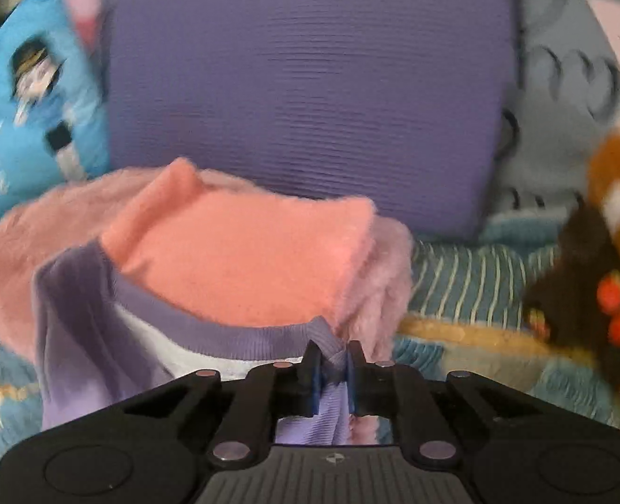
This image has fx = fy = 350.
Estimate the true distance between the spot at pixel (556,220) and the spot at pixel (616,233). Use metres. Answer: 0.116 m
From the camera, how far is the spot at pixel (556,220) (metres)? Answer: 0.283 m
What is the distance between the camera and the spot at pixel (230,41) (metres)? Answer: 0.316 m
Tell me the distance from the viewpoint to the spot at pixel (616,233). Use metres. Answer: 0.174 m
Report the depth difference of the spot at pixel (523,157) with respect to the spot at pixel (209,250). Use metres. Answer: 0.097 m
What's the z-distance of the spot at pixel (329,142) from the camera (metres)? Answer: 0.326 m
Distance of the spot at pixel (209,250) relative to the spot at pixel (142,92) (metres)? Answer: 0.319 m
